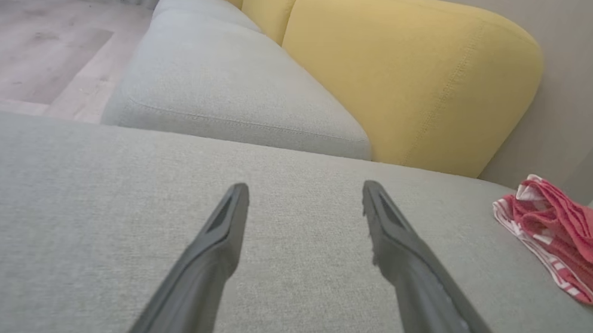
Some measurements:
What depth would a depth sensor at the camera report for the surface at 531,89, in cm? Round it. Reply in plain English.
Seen from the camera, the surface at 531,89 lies at a depth of 65 centimetres.
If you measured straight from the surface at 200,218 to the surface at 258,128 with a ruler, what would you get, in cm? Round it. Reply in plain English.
The surface at 200,218 and the surface at 258,128 are 35 centimetres apart.
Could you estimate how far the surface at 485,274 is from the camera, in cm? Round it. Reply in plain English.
The camera depth at the surface at 485,274 is 29 centimetres.
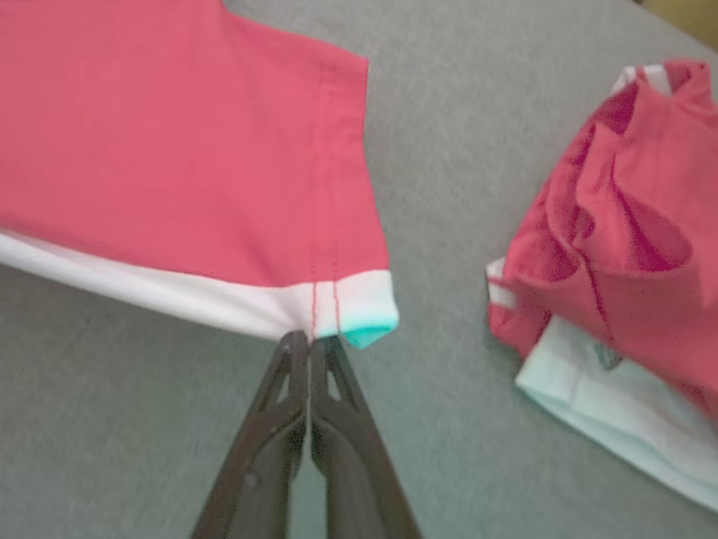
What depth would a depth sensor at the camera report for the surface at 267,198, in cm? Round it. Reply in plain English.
Seen from the camera, the surface at 267,198 lies at a depth of 16 centimetres.
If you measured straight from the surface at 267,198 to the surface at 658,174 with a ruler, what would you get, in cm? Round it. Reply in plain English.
The surface at 267,198 and the surface at 658,174 are 15 centimetres apart.
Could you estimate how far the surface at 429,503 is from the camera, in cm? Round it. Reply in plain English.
The camera depth at the surface at 429,503 is 16 centimetres.
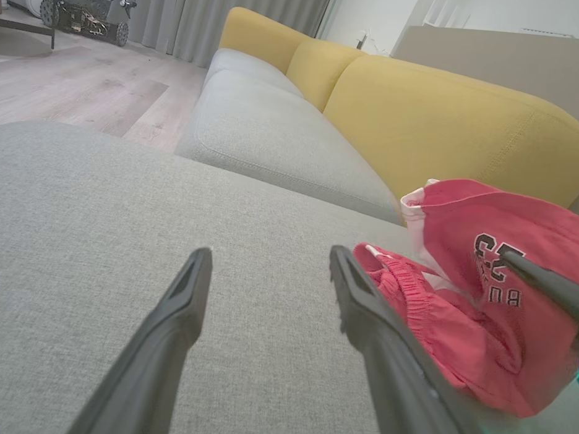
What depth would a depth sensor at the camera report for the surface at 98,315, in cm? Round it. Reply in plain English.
Seen from the camera, the surface at 98,315 lies at a depth of 18 centimetres.
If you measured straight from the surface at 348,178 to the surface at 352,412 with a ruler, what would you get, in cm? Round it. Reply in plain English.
The surface at 348,178 and the surface at 352,412 are 59 centimetres apart.
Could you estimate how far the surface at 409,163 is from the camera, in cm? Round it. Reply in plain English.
The camera depth at the surface at 409,163 is 89 centimetres.
